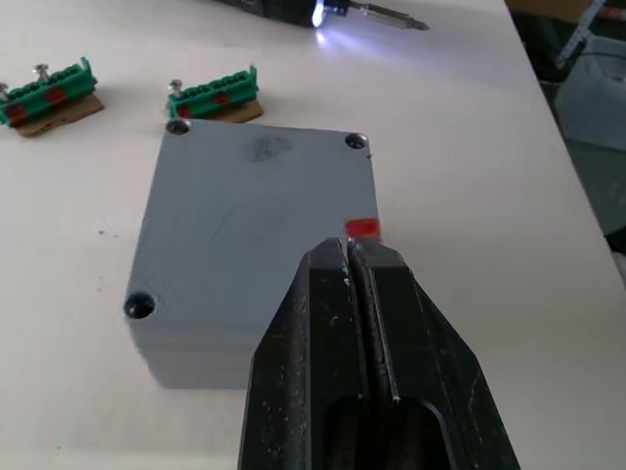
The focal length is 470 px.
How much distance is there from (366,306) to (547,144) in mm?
235

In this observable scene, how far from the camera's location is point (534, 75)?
29.7 cm

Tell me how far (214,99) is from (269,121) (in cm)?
3.2

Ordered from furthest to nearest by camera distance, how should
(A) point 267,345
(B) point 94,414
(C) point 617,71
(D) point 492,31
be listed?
(C) point 617,71 → (D) point 492,31 → (B) point 94,414 → (A) point 267,345

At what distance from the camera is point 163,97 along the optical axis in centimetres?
24.6

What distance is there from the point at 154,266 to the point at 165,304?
0.041 ft

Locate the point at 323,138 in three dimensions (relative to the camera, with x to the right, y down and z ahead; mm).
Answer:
(4, -35, 167)

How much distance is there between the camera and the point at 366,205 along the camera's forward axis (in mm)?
152

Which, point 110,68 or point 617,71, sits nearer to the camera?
point 110,68

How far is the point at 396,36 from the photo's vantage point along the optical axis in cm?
30.1

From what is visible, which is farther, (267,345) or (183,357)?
(183,357)

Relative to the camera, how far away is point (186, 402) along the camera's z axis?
164 millimetres

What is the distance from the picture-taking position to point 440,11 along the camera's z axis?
324 millimetres

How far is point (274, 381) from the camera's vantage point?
0.203 ft

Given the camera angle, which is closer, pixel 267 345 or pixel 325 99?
pixel 267 345

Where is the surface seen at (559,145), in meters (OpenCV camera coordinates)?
(0.139, -0.051, 0.263)

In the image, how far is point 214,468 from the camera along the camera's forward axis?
154 millimetres

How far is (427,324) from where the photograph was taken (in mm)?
69

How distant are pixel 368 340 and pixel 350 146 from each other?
0.112m

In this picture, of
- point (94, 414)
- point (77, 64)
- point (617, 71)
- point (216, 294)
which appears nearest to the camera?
point (216, 294)

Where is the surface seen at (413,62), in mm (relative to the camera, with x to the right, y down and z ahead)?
(63, -108, 288)

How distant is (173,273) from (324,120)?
148 mm

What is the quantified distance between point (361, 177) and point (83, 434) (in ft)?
0.414
